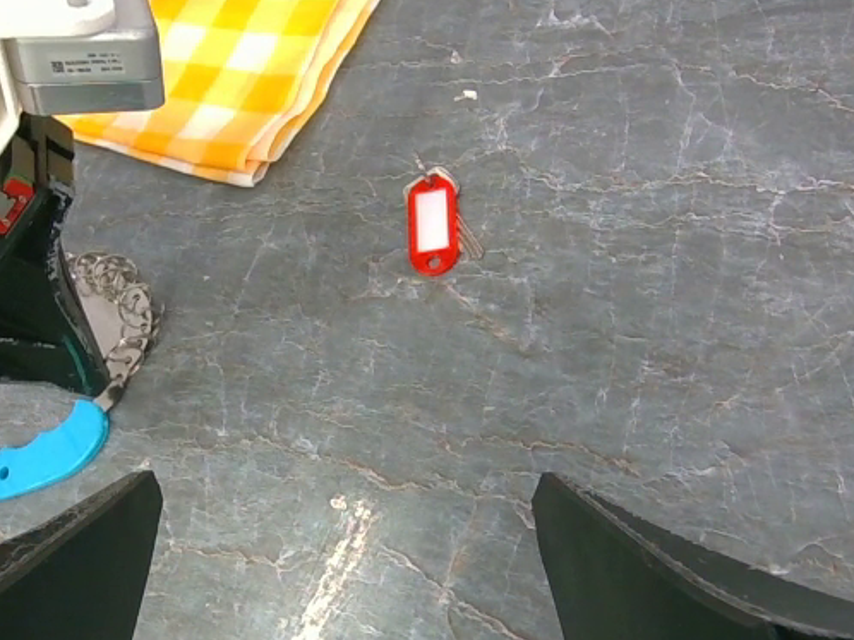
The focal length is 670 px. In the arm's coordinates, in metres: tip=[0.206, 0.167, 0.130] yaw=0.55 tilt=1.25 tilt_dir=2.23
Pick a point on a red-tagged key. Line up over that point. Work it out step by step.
Red-tagged key: at (431, 196)
Where the gripper would land: (446, 554)
Error right in the picture: about 0.004 m
Error up in the picture: about 0.157 m
Picture right, in the arm's axes = (cos(yaw), sin(yaw)) = (cos(0.55), sin(0.55)) = (0.853, 0.523)
Picture up, in the arm's axes = (-sin(yaw), cos(yaw)) = (-0.523, 0.853)
Move = error right * picture right + error up * picture up = 0.004 * (0.853, 0.523) + 0.157 * (-0.523, 0.853) = (-0.079, 0.136) m
New position = tip + move = (0.206, 0.167) + (-0.079, 0.136) = (0.127, 0.303) m
Distance to move = sqrt((-0.079)^2 + 0.136^2) = 0.157 m
Lined up to begin with (within 0.02 m)? 0.157 >= 0.02, so no
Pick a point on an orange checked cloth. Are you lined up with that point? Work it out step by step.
Orange checked cloth: at (256, 50)
Where the gripper would land: (446, 554)
Error right in the picture: about -0.087 m
Error up in the picture: about 0.275 m
Picture right, in the arm's axes = (cos(yaw), sin(yaw)) = (cos(0.55), sin(0.55)) = (0.853, 0.523)
Picture up, in the arm's axes = (-sin(yaw), cos(yaw)) = (-0.523, 0.853)
Move = error right * picture right + error up * picture up = -0.087 * (0.853, 0.523) + 0.275 * (-0.523, 0.853) = (-0.218, 0.189) m
New position = tip + move = (0.206, 0.167) + (-0.218, 0.189) = (-0.012, 0.356) m
Distance to move = sqrt((-0.218)^2 + 0.189^2) = 0.289 m
Lined up (within 0.02 m)? 0.289 >= 0.02, so no
